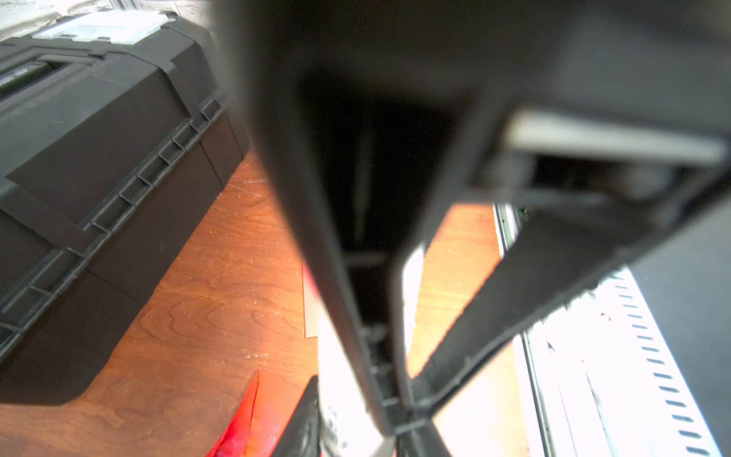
Give an estimate of the distance between pixel column 70, row 177 and pixel column 211, row 361. Give it in centimeters. Roughly is fine.
Answer: In the real scene, pixel column 70, row 177 and pixel column 211, row 361 are separated by 22 centimeters, point to point.
Along the viewing direction, how far away is pixel column 272, row 291 (centimeters)? Roughly is fine.
Answer: The picture puts pixel column 272, row 291 at a depth of 36 centimeters.
What depth does the camera see pixel column 70, row 177 at (centimeters)? Roughly is fine.
Answer: The z-distance from the camera to pixel column 70, row 177 is 23 centimeters.
What's the z-distance of pixel column 142, row 223 from the camera (centimeters)? Roughly is fine.
Answer: The camera sees pixel column 142, row 223 at a depth of 31 centimeters.
Pixel column 211, row 361 is less than 80 centimeters from camera, true?
Answer: Yes
